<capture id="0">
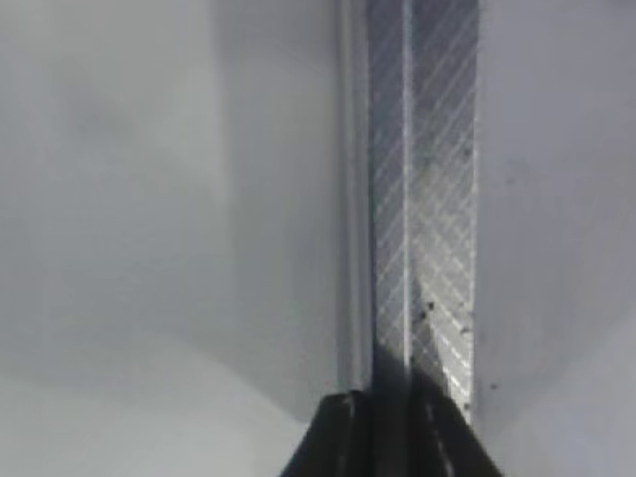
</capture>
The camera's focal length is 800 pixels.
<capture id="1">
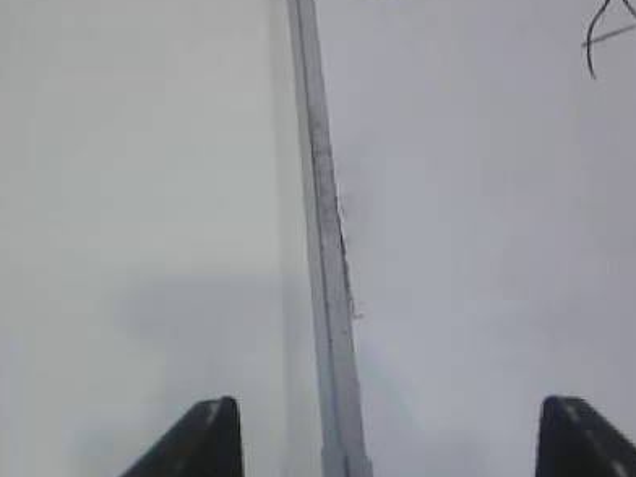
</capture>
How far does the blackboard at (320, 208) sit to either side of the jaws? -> Left: 33 mm
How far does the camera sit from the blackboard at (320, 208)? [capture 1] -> Roughly 432 mm
